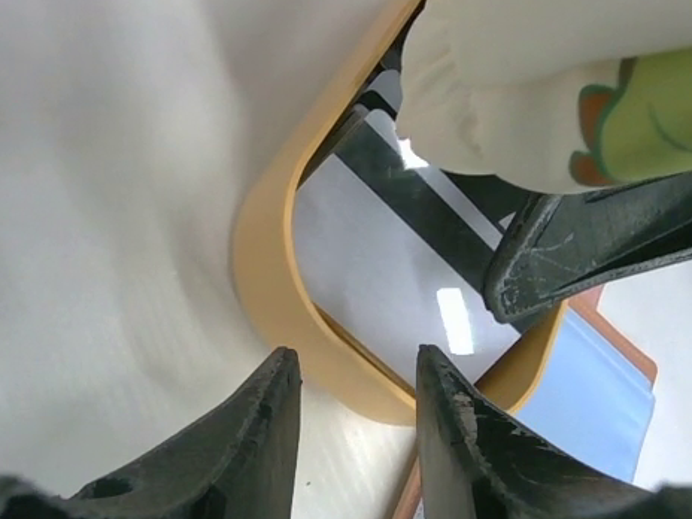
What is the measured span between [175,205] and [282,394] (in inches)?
3.82

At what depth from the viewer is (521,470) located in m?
0.077

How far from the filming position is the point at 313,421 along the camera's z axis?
0.202 metres

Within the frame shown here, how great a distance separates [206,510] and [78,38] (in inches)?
6.55

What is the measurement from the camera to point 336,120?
0.584 feet

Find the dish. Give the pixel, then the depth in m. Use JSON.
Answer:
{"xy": [264, 264], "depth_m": 0.173}

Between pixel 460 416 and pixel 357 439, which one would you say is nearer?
pixel 460 416

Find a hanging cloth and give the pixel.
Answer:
[677, 55]

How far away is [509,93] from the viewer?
0.084m

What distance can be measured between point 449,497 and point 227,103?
0.157m

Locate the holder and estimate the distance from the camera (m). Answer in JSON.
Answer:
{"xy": [597, 389], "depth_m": 0.264}

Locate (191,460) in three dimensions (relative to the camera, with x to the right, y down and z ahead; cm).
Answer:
(-2.0, 2.6, 8.3)

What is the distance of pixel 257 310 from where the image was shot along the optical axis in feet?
0.608

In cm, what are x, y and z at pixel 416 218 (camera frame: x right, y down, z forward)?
(2.2, -1.2, 19.6)

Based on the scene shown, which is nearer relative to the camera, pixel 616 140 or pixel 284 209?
pixel 616 140

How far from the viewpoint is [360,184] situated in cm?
18.9

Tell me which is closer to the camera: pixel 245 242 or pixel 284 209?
pixel 284 209

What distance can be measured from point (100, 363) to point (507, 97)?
0.133 m

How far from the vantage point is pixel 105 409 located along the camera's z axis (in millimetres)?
171

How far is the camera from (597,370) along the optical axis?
26.7 centimetres
